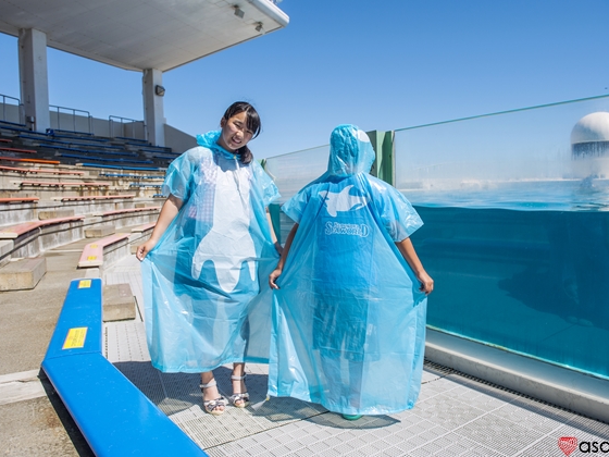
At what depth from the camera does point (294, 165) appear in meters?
4.49

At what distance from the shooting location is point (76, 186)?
11.9m

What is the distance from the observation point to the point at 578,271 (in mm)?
2282

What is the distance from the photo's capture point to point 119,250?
23.6ft

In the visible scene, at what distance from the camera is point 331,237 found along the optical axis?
2.09 meters

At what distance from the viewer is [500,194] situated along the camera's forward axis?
266 cm

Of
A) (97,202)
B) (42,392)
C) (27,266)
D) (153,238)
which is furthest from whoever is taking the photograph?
(97,202)

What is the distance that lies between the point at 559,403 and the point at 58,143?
19803mm

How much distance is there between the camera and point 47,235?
6612mm

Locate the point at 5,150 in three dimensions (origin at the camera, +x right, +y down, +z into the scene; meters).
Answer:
(-9.47, -2.47, 14.23)

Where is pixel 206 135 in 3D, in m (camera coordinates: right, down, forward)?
(-0.52, -0.49, 2.36)

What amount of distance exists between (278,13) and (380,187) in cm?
1917

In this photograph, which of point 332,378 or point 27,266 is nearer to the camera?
point 332,378

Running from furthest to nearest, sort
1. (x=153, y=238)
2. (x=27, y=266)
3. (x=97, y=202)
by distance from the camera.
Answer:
(x=97, y=202), (x=27, y=266), (x=153, y=238)

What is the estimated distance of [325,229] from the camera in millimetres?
2108

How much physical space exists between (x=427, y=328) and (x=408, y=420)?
3.55 feet

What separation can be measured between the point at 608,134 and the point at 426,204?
1178 millimetres

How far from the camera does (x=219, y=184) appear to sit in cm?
226

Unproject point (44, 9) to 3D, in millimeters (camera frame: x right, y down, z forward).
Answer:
(-9885, -8320, 16993)

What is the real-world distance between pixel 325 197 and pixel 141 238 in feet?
25.4

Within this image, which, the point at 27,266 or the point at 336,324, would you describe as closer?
the point at 336,324

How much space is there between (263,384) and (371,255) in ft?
3.66
